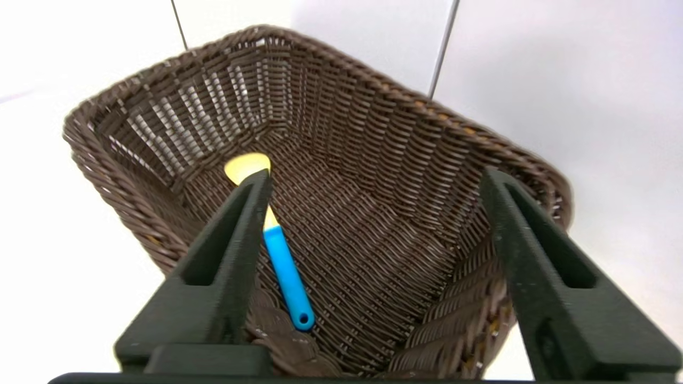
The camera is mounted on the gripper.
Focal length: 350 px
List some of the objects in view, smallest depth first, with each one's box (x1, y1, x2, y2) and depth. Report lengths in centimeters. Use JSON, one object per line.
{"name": "brown wicker basket", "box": [64, 26, 572, 378], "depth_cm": 29.8}
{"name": "blue and yellow spoon", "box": [224, 153, 315, 331], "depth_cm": 31.2}

